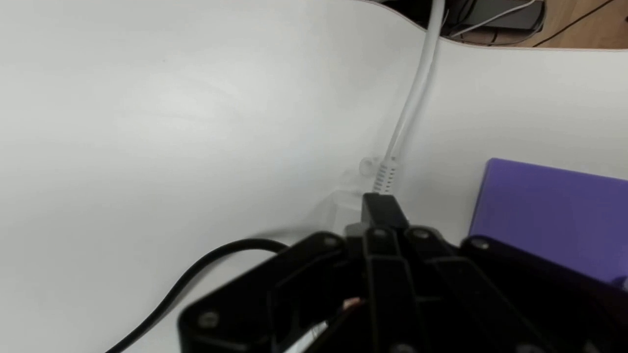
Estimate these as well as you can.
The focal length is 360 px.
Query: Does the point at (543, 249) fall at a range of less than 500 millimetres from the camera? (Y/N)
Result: Y
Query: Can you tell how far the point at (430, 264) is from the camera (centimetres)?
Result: Around 10.5 centimetres.
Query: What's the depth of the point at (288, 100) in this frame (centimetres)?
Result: The point at (288, 100) sits about 25.8 centimetres away.
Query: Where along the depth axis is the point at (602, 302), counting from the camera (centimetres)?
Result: The depth is 9.3 centimetres.
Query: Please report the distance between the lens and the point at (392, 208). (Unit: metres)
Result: Around 0.150 metres.
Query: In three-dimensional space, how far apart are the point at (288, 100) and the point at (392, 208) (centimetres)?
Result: ~13.8 centimetres
